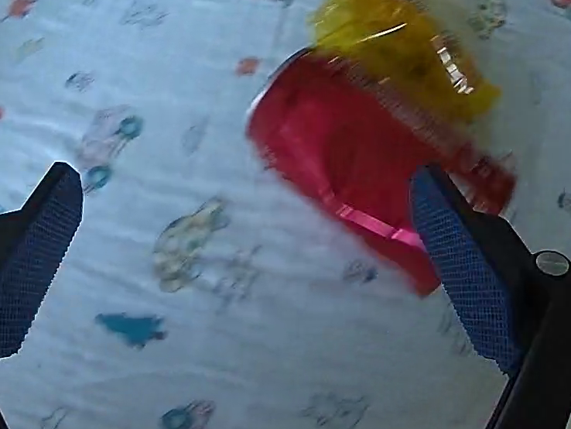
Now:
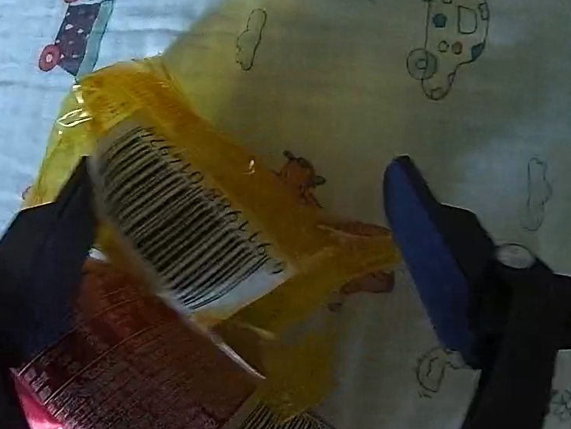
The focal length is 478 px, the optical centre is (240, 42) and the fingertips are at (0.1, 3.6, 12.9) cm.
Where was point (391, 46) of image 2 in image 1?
[461, 13]
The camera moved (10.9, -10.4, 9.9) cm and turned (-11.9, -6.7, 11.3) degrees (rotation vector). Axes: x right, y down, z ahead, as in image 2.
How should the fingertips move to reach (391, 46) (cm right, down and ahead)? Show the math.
Same point in image 1: (461, 13)
Lens distortion: large, but it mostly cancels out here
With the camera's turn undone = (461, 13) rotated by (11.9, 6.7, -11.3) degrees = (524, -149)
Disparity in y = -149 - 46 = -195 px
Pixels from centre = -149 - 42 = -191 px
Depth = (focal length * move down - pixels from centre * move ahead) / disparity = (478 * (-10.4) - (-191) * 9.9) / (-195) = (-4971.2 - (-1890.9)) / (-195) = -3080.3 / (-195) = 15.8 cm
Right of the camera ≈ 5.2 cm
Down from the camera ≈ 0.1 cm
From the fingertips = (right, down, depth) - fingertips = (5.2, 0.1, 15.8) - (0.1, 3.6, 12.9) = (5.1, -3.5, 2.9) cm
Between the fingers? no
